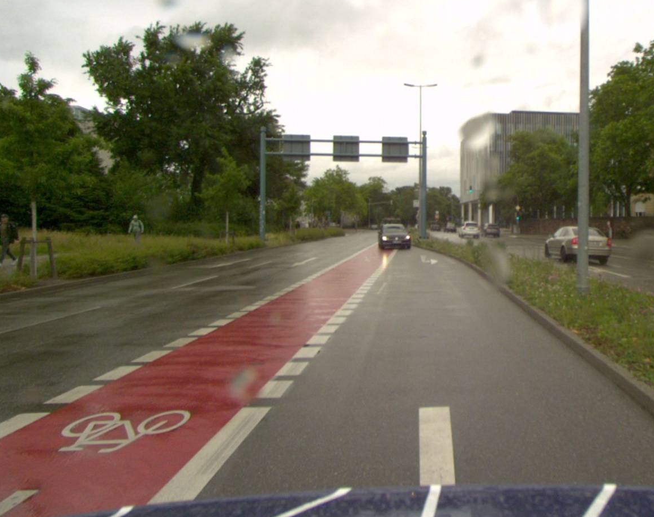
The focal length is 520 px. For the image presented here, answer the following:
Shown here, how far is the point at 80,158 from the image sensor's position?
16.0 metres

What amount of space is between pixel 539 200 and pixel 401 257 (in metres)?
57.2

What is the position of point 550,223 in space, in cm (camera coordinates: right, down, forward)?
(2946, -452, 6303)

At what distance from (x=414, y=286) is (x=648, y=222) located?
129 feet

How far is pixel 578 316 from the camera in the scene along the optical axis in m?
7.28

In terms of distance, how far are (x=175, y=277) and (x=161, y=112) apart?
29255 mm

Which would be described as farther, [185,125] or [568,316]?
[185,125]

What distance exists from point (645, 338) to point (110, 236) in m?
31.0

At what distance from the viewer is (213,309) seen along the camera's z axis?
37.1 ft

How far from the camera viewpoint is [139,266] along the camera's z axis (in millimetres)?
19367

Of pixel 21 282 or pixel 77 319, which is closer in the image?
pixel 77 319

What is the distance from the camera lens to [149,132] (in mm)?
42119

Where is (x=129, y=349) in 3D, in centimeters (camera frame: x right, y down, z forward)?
(-260, 124, 805)

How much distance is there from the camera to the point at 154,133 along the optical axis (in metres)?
43.0

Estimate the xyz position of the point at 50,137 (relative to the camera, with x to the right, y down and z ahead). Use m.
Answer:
(-7.08, -3.28, 15.49)

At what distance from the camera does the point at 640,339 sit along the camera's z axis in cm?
534

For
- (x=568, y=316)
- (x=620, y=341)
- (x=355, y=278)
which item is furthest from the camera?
(x=355, y=278)

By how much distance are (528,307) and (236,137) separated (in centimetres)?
4646

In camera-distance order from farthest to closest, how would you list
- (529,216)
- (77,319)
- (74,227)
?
(529,216), (74,227), (77,319)

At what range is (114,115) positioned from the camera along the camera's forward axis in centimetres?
4186

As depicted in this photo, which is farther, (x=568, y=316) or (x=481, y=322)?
(x=481, y=322)

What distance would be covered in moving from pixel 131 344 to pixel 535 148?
71231 mm

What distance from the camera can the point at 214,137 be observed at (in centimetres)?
4223
